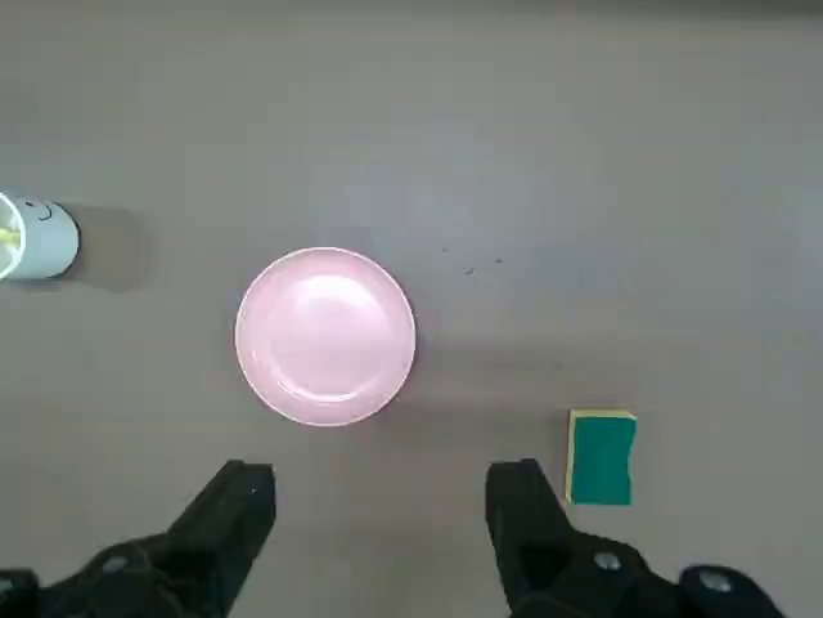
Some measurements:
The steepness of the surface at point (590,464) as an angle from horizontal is 3 degrees.
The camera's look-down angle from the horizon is 85 degrees.
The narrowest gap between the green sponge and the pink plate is 18.4 centimeters.
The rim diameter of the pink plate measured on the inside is 18.6 centimeters.
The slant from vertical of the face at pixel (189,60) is 90 degrees.
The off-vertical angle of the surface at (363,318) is 88 degrees.
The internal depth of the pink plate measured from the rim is 1.6 centimeters.
